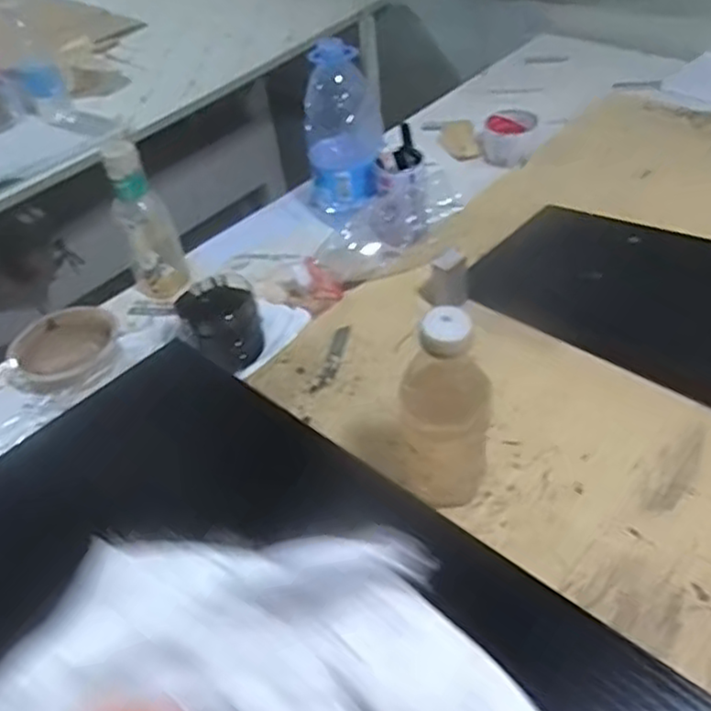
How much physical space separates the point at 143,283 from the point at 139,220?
8.6 cm

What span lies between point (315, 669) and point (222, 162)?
6.806 ft

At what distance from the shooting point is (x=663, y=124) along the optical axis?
44.73 inches

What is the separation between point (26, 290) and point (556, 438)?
4.705ft

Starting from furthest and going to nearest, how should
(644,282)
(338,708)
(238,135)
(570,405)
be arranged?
1. (238,135)
2. (644,282)
3. (570,405)
4. (338,708)

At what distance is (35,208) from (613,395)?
1.120 meters

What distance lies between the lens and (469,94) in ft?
4.356

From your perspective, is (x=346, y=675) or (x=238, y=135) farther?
(x=238, y=135)

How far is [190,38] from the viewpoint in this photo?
5.712 ft

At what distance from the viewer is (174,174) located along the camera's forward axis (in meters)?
2.091

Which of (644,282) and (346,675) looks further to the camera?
(644,282)

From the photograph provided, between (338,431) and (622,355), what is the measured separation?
34.8cm

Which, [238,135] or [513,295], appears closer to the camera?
[513,295]

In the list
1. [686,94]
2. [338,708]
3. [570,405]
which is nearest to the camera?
[338,708]

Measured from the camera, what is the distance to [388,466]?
722 millimetres

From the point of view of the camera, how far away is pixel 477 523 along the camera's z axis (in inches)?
26.14

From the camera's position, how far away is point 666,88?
125.9cm

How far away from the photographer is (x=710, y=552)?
2.028 feet

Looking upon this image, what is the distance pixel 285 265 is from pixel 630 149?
1.810 ft

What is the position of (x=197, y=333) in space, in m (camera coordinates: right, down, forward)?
(-0.183, -0.026, 0.838)

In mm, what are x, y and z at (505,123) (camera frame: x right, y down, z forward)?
(242, -375, 1165)

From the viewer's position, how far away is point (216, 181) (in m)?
2.229

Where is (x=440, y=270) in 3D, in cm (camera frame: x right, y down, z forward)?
(10.0, -10.0, 85.4)
